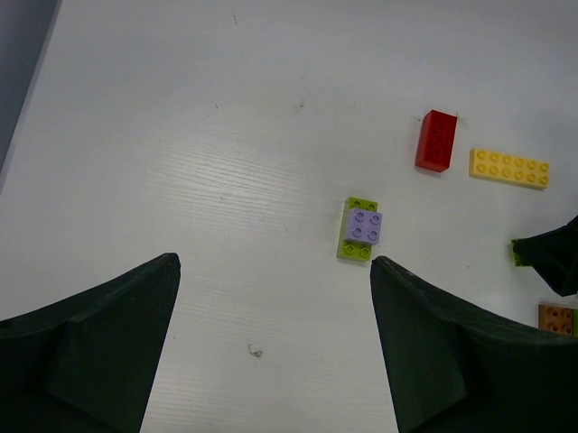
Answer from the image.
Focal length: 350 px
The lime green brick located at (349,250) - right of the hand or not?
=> yes
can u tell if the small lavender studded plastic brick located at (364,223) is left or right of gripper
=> right
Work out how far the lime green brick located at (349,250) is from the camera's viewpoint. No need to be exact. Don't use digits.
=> fourteen inches
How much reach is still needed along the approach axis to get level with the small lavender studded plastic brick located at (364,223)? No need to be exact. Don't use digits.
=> six inches
